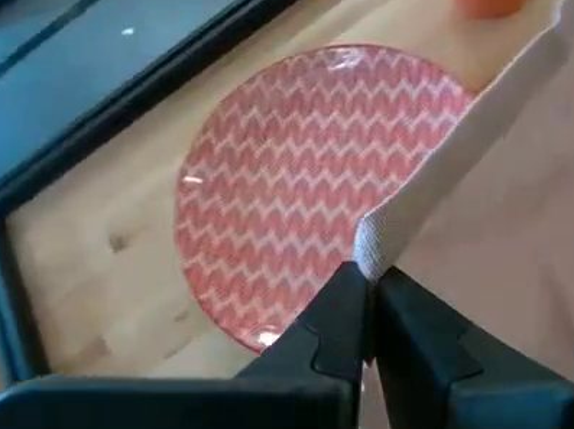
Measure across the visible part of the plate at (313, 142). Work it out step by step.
Actual span: about 21.1 cm
Edges: (194, 295), (389, 48)
Span in the image = sqrt((389 - 194)^2 + (295 - 48)^2) = 315 px
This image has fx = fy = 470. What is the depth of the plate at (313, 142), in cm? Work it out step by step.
Depth = focal length * actual span / span in the image = 470 * 21.1 / 315 = 31.5 cm
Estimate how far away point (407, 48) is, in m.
0.341
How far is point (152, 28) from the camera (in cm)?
156.5
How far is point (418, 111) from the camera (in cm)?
31.0
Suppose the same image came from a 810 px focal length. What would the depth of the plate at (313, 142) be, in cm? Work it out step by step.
Depth = focal length * actual span / span in the image = 810 * 21.1 / 315 = 54.3 cm
